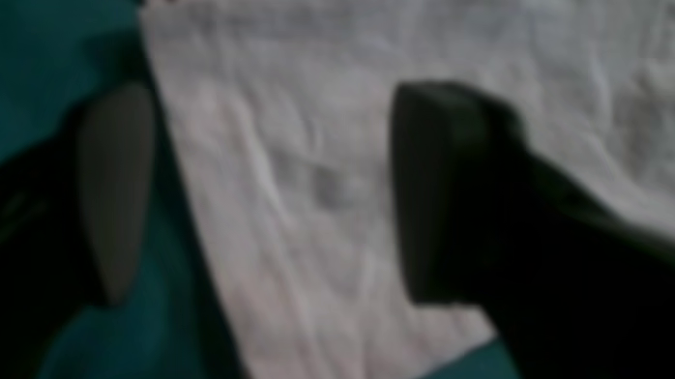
### What's the z-distance of the surface at column 483, row 155 from the camera?
7.9 cm.

### What distance is the surface at column 143, row 338 from the camera at?
16.3 cm.

### I'm wondering how far the surface at column 370, row 134 is from the surface at column 483, row 155.
11.7 cm.

